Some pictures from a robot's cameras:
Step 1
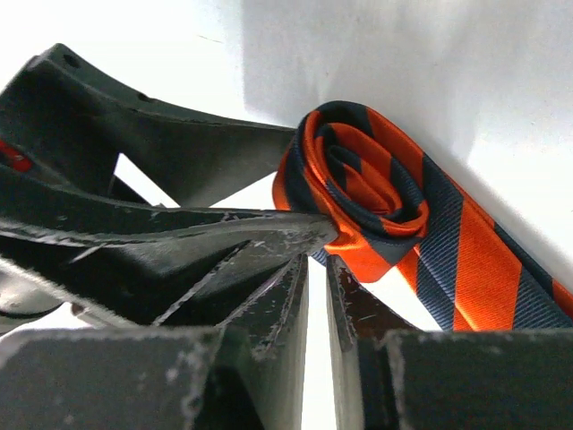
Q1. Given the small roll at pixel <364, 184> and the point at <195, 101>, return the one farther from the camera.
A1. The point at <195, 101>

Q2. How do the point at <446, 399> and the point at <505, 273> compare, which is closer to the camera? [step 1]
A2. The point at <446, 399>

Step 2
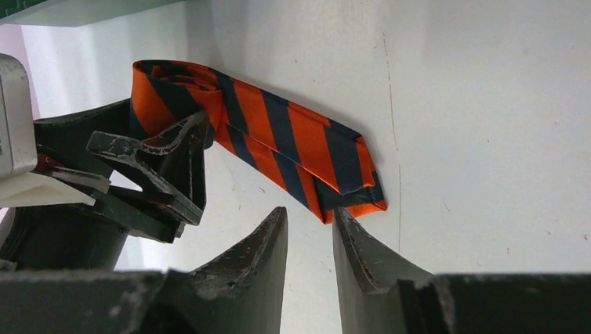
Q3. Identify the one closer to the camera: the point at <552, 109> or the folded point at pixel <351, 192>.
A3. The point at <552, 109>

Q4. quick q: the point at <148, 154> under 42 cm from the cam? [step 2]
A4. Yes

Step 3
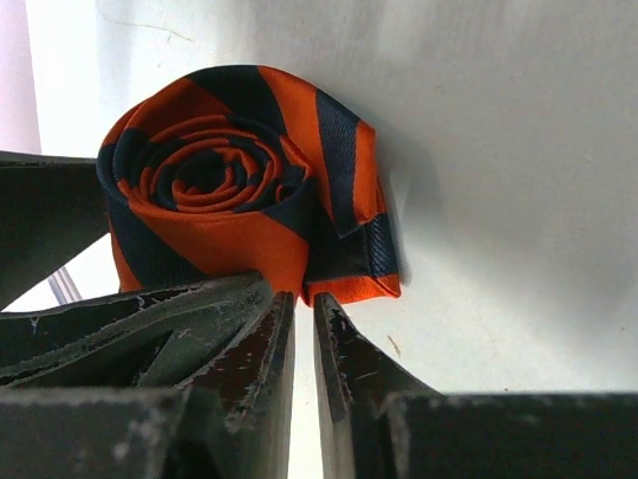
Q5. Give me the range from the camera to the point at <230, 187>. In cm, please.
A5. About 15.9 cm

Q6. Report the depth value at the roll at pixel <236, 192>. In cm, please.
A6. About 15.7 cm

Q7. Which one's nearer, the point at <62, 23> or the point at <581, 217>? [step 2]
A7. The point at <581, 217>

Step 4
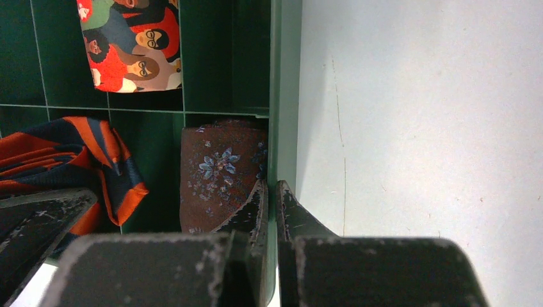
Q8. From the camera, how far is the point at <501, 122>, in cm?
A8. About 17.3 cm

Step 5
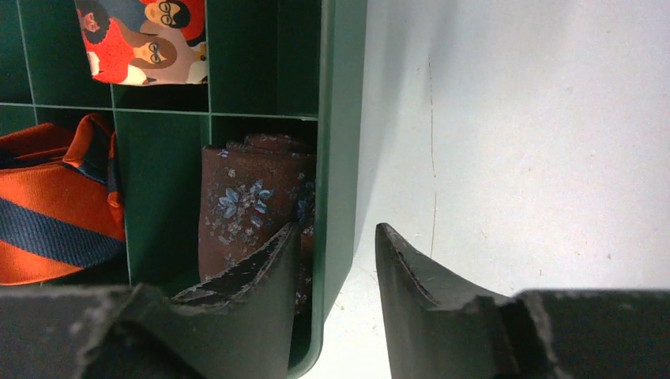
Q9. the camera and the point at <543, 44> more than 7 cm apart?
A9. Yes

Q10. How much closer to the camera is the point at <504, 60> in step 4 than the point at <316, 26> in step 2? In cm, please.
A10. 4.8 cm

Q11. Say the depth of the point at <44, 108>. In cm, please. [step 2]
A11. About 59.0 cm

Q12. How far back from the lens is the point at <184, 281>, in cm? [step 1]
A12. About 14.7 cm

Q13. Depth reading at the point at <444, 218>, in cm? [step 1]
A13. About 15.0 cm

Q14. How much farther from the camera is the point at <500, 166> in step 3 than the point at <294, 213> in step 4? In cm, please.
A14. 2.7 cm

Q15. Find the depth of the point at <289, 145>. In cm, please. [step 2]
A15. About 23.5 cm

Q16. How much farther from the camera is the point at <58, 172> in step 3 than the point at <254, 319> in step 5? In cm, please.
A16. 9.0 cm

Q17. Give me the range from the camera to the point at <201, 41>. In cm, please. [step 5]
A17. About 14.7 cm

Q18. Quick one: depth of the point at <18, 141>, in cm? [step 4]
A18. About 17.6 cm

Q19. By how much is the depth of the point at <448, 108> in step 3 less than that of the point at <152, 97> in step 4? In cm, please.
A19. 5.3 cm

